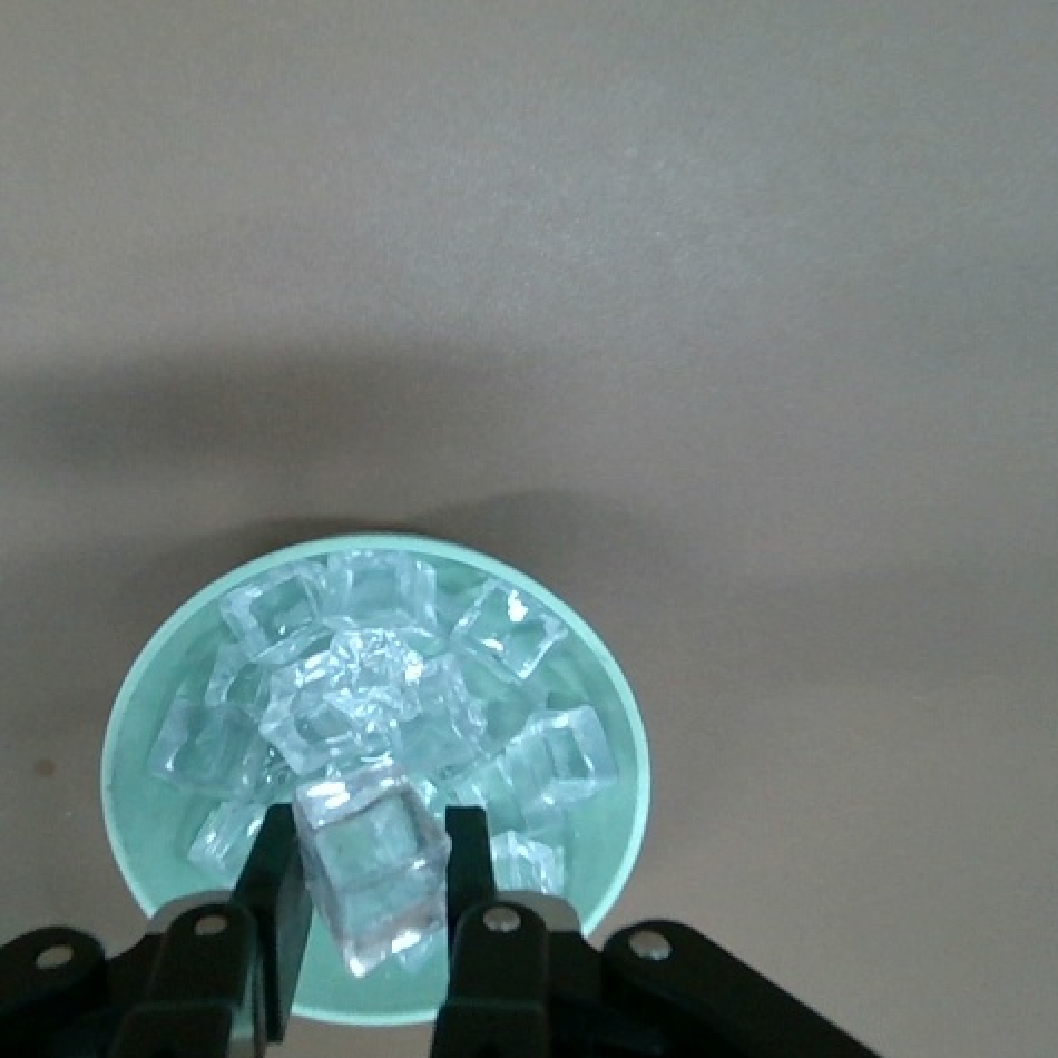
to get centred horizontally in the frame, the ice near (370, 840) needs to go right.
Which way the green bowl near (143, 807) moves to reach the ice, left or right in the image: right.
